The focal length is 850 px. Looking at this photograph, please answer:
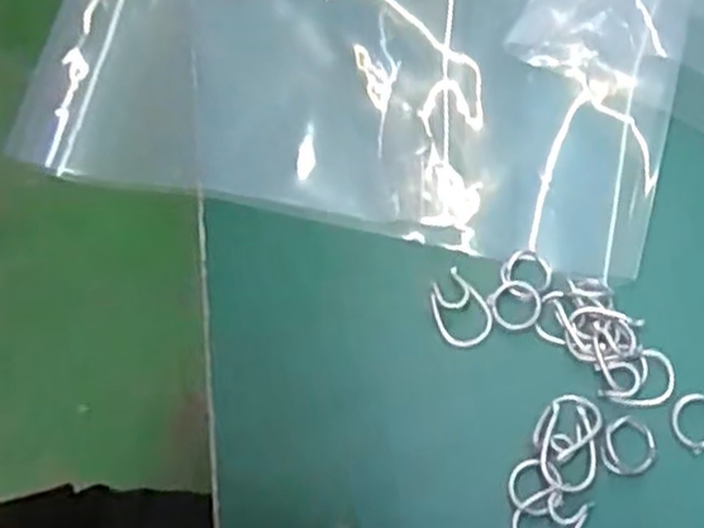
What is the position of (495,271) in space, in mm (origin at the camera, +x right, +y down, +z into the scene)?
(63, 3, 363)

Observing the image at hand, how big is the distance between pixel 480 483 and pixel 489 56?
7.80 inches

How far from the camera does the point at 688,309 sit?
342 millimetres

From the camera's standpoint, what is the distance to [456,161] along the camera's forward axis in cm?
38.6

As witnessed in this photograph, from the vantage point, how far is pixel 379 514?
1.102 feet

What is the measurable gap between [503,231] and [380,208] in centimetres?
5.5

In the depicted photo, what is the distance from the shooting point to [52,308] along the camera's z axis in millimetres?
1257

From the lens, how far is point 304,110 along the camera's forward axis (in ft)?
1.327

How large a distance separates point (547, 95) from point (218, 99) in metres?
0.158

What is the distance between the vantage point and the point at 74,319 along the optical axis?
4.087 ft

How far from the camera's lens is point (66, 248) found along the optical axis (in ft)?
4.208

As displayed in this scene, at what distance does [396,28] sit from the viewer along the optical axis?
0.414m

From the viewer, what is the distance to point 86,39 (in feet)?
1.427

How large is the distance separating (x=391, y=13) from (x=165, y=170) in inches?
5.20

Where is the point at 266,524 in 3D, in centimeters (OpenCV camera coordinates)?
(-2.9, 9.7, 34.0)

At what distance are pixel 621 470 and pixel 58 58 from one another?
31.6 centimetres

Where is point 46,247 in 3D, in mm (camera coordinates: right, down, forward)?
(-412, -29, 1287)
